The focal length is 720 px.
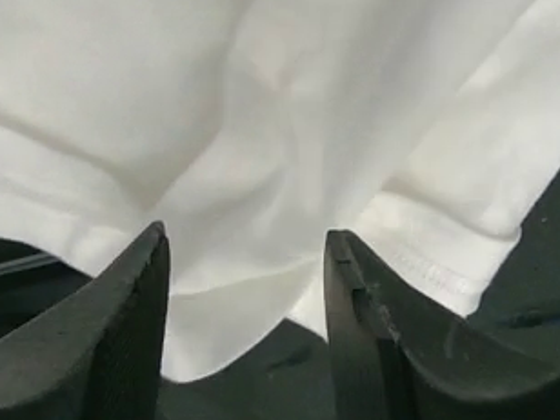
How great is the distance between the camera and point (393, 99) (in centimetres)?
19.0

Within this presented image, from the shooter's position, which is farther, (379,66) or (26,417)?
(379,66)

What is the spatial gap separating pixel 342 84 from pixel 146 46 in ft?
0.189

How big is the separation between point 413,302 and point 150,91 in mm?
133

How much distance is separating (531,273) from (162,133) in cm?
12.3

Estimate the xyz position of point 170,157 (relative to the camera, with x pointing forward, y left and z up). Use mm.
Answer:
(226, 35, 17)

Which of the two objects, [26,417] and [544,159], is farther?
[544,159]

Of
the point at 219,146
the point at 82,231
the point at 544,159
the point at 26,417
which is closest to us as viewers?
the point at 26,417

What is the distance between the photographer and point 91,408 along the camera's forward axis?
0.076m

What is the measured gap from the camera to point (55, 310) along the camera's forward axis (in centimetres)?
10.1

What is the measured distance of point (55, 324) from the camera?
95 mm

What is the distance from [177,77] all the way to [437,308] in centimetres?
13.0

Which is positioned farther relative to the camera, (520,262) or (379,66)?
(520,262)

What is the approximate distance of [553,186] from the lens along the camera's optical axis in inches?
8.11

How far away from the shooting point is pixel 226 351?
0.742 ft

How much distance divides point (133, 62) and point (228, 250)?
2.43 inches

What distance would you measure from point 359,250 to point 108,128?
11.9 centimetres

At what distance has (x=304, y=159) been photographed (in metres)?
0.201

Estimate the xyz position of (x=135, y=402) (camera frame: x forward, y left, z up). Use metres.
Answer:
(0.103, 0.021, -0.027)

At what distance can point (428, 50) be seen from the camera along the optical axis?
7.22 inches

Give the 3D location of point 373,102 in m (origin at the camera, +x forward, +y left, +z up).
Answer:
(0.193, -0.025, 0.029)

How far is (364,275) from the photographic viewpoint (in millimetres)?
116

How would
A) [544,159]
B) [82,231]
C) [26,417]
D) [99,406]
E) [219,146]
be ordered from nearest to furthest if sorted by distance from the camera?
[26,417] → [99,406] → [544,159] → [219,146] → [82,231]
